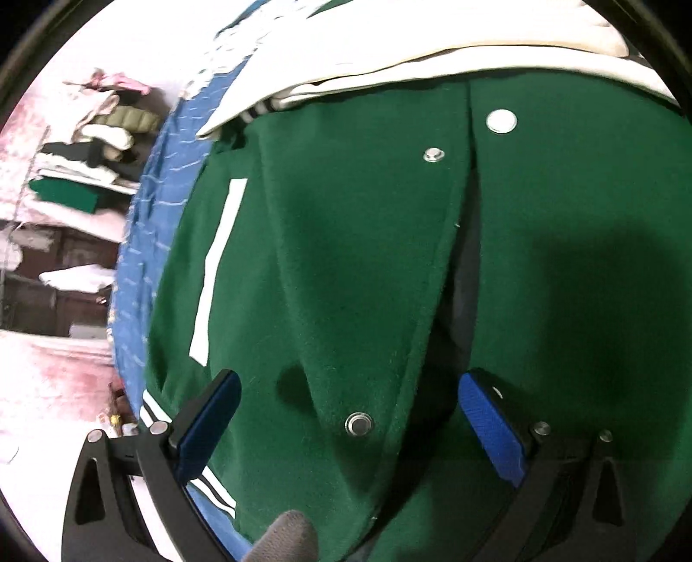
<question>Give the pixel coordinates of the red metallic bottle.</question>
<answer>Not visible.</answer>
<question>Checking: how far is the blue striped cloth from my camera right now (cm)? Just the number.</question>
<answer>38.1</answer>
<question>Judging from the image, how far is the spot at (277, 324) from the green jacket seen at (355, 268) (cm)? Just the number.</question>
<answer>4.6</answer>
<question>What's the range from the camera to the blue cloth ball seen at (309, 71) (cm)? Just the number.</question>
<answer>Not in this picture.</answer>
